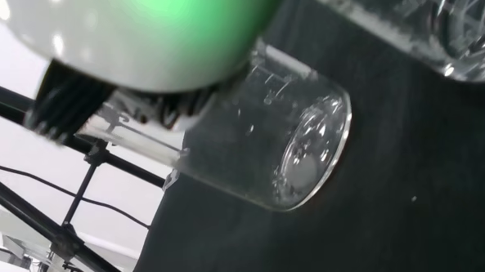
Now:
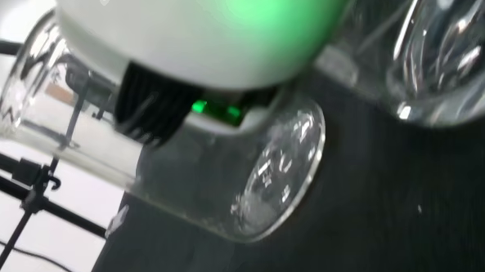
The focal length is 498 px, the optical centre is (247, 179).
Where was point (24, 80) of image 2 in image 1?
moved
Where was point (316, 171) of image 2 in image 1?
[343, 149]
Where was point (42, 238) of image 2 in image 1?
[107, 188]
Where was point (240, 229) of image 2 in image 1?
[277, 199]
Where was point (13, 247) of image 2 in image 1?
[82, 198]
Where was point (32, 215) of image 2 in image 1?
[97, 167]
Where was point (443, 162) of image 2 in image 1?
[440, 158]
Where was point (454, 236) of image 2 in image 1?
[441, 224]
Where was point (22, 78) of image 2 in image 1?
moved
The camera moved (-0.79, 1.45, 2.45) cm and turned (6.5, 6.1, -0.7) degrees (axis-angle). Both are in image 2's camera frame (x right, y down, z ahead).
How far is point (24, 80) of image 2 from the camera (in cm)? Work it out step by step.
Same point in image 1: it moved, so can't triangulate
Estimated depth ≈ 14.8 cm
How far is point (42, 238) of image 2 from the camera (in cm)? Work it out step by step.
Same point in image 1: (107, 188)
Lens distortion: small
Corrected for the turn = (107, 188) rotated by (-6.5, -6.1, 0.7) degrees = (46, 244)
Shift in y = 244 − 238 = 6 px, too small to triangulate
Estimated depth ≈ 176.3 cm
